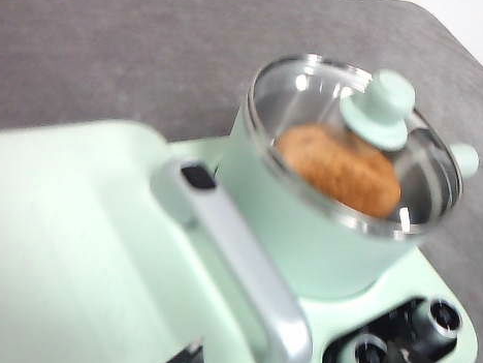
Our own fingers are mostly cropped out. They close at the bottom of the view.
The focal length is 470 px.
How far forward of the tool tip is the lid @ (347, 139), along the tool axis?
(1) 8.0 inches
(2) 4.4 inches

1

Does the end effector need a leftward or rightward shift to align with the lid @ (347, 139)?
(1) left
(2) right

2

